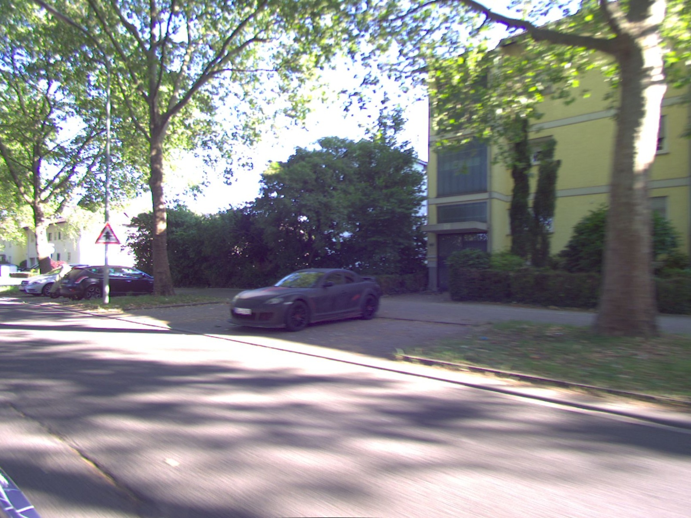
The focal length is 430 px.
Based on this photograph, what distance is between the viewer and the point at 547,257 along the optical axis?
48.8 ft

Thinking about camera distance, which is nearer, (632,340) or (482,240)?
(632,340)

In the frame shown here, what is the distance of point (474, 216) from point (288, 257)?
8255 mm

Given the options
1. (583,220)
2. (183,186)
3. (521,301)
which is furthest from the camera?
(183,186)

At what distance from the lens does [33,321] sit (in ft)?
37.4

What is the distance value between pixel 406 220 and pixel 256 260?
8.82 metres

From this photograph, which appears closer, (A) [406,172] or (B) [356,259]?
(B) [356,259]

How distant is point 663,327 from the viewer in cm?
716

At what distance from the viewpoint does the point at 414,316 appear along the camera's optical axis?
38.0ft

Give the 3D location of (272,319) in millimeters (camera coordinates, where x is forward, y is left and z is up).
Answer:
(8790, 1498, -1205)

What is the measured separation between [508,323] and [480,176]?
10560 millimetres

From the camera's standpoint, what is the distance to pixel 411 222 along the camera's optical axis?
59.5 ft

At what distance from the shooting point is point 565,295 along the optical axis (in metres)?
12.5

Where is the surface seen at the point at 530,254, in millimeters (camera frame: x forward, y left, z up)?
(14037, -5948, 142)

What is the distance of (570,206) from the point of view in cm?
1705

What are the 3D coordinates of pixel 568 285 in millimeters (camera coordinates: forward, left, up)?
(12465, -6337, -737)

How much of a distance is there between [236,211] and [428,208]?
32.4ft

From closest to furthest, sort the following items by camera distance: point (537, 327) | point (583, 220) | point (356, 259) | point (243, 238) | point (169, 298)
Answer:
point (537, 327)
point (583, 220)
point (169, 298)
point (356, 259)
point (243, 238)

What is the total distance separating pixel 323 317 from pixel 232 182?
1253 centimetres

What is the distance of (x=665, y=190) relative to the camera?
49.8 ft

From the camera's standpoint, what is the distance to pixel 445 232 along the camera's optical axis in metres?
18.1

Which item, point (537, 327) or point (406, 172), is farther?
point (406, 172)

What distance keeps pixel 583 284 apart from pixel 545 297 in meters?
1.05
